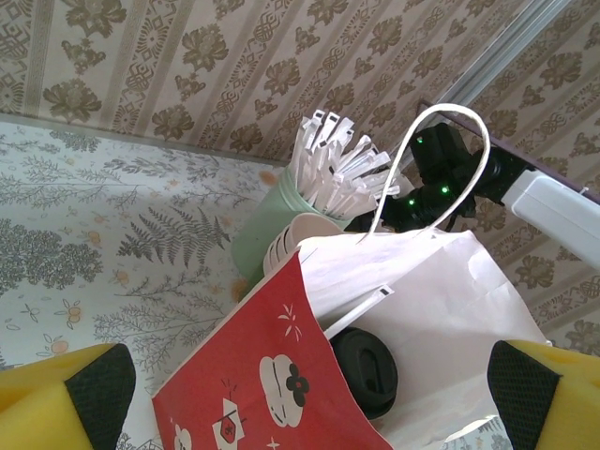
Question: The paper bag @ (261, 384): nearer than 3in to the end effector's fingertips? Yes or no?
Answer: no

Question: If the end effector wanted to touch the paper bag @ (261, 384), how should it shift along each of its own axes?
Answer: left by 1.1in, down by 4.3in and forward by 3.4in

